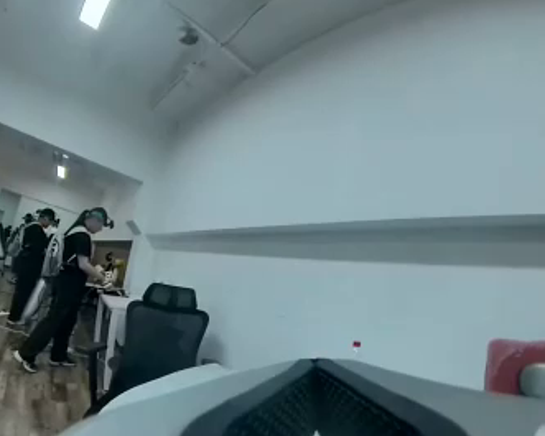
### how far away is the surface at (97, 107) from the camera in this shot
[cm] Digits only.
266.6

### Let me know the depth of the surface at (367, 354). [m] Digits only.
0.949

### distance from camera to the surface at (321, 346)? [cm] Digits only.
111.8

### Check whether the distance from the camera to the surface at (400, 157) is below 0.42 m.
No.

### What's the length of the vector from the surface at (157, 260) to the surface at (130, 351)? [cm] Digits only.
164.1

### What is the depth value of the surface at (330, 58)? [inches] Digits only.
62.9

